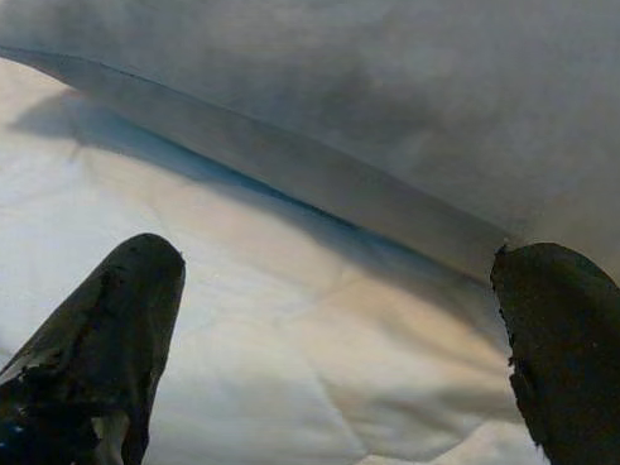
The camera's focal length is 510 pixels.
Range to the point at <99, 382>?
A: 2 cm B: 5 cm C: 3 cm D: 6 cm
D

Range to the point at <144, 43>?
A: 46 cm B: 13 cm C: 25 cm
C

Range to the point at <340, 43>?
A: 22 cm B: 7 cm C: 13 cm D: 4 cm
A

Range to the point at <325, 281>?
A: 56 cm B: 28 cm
B

